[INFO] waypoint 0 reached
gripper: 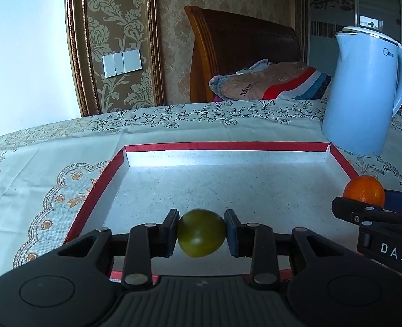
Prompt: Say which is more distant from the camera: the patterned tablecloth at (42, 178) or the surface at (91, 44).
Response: surface at (91, 44)

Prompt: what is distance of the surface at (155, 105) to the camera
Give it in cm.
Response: 98.7

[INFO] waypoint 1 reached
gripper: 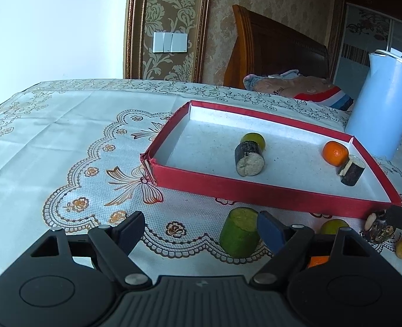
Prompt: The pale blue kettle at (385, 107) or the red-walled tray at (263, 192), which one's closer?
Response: red-walled tray

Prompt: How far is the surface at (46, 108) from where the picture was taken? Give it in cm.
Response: 36.6

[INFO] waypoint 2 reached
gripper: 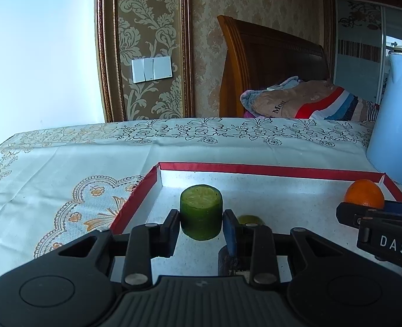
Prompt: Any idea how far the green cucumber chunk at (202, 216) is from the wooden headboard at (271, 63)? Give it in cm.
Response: 131.7

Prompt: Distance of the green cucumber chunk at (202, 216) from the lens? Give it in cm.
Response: 14.1

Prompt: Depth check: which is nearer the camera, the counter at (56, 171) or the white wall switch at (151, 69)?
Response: counter

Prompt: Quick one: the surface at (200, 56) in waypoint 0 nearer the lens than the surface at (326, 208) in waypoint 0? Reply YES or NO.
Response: NO

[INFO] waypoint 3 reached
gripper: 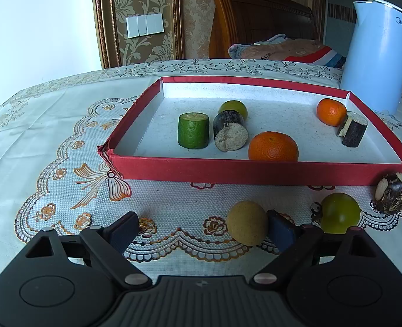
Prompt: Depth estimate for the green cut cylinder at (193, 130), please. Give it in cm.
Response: 21.1

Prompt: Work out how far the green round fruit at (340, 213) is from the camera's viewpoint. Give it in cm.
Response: 12.8

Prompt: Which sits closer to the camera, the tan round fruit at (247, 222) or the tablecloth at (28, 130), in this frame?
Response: tan round fruit

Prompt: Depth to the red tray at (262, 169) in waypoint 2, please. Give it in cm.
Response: 25.3

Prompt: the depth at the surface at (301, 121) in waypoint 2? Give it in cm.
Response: 48.8

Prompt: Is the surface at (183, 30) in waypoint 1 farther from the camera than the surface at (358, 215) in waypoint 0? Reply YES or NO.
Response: YES

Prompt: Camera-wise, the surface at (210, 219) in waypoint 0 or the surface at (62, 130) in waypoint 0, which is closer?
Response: surface at (210, 219) in waypoint 0

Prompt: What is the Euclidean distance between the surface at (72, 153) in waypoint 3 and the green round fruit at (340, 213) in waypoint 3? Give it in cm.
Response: 27.1

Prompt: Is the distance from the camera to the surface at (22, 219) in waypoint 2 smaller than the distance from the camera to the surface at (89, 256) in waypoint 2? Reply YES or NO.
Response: NO

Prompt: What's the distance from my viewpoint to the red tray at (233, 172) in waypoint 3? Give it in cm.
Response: 17.3

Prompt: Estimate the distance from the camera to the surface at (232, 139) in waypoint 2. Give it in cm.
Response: 40.0

